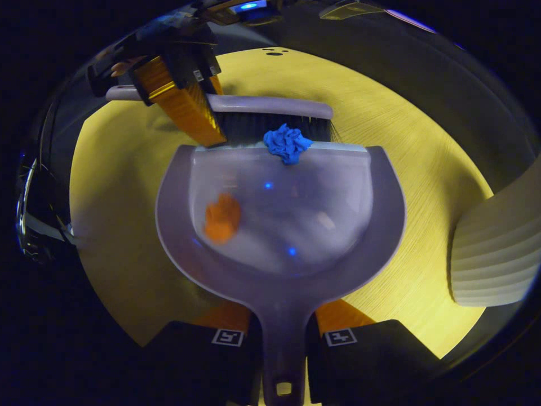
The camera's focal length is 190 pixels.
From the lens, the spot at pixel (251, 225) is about 14.9 cm away.
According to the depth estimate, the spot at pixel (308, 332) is 7.0 cm from the camera.
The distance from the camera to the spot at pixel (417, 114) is 26.9 cm.
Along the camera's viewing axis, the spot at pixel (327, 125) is 16.9 cm out.
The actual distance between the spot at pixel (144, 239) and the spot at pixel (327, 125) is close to 24.7 cm.
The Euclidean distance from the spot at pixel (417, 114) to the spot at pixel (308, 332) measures 49.7 cm.
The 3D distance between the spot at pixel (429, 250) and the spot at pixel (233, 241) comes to 23.6 cm.
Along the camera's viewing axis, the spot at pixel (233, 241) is 14.4 cm out.
